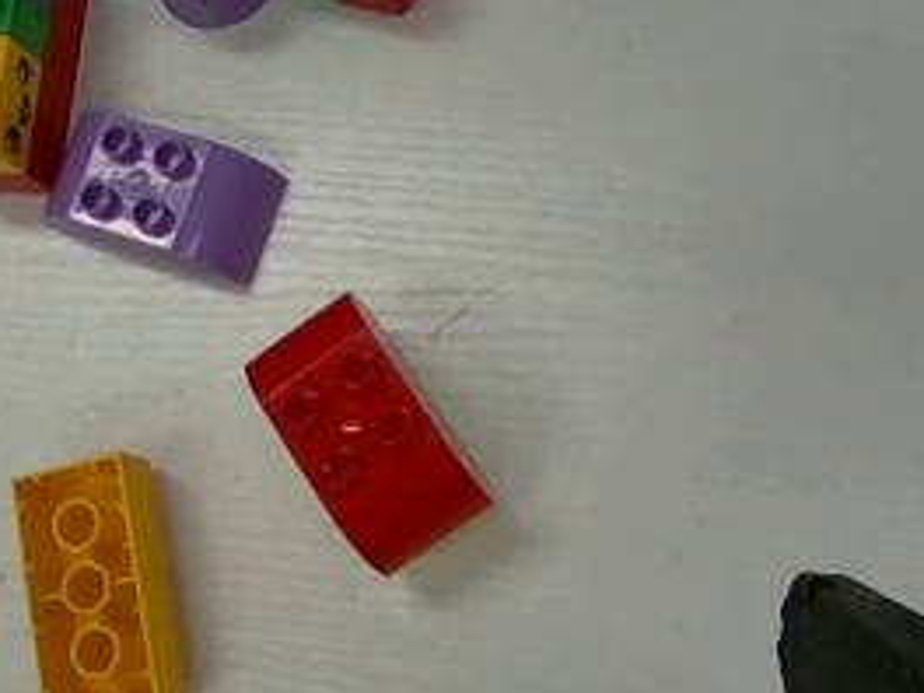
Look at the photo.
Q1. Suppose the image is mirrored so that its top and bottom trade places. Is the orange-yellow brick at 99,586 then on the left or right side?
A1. Left.

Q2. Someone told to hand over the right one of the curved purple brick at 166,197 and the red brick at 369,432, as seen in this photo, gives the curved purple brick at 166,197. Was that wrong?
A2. Yes.

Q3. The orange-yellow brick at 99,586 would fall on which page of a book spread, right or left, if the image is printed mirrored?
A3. Right.

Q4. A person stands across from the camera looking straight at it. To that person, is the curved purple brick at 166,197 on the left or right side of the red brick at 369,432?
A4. Right.

